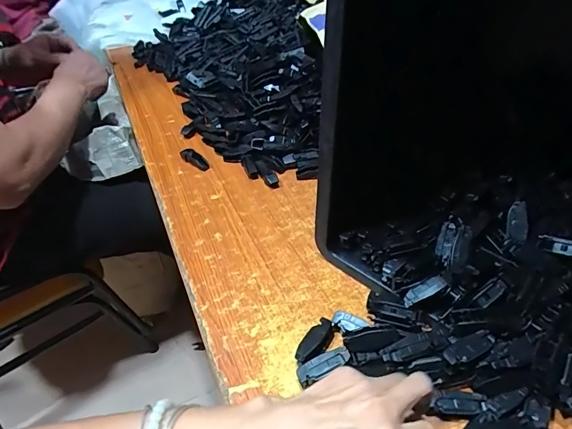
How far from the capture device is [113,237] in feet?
2.423

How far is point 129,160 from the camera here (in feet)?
2.390

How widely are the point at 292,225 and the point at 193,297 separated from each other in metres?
0.150

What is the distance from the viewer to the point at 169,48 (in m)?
0.860

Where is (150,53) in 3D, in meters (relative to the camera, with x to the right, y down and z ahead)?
(-0.287, -0.343, 0.839)

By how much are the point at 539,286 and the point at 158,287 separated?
0.879 m

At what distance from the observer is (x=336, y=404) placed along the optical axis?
26.3 cm

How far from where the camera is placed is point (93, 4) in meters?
1.047

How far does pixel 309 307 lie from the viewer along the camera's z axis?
407 millimetres

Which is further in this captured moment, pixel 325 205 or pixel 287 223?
pixel 287 223

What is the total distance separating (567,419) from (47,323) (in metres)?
0.818

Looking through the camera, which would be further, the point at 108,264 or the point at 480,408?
the point at 108,264

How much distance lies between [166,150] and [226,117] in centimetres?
10.8

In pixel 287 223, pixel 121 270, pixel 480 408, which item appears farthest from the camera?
pixel 121 270

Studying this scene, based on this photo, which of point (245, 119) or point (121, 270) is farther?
point (121, 270)

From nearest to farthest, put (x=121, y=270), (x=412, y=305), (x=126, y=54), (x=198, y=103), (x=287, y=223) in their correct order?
(x=412, y=305) < (x=287, y=223) < (x=198, y=103) < (x=126, y=54) < (x=121, y=270)

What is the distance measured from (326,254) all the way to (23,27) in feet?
4.418

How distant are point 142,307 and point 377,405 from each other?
2.951 ft

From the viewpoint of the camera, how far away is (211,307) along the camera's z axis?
40.9 cm

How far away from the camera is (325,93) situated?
1.033 feet

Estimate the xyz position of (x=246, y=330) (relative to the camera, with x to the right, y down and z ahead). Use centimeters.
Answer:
(-3.9, 11.4, 38.9)

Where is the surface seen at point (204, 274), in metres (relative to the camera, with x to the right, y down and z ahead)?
(-0.090, 0.066, 0.436)

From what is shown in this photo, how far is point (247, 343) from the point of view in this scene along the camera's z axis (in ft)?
1.241
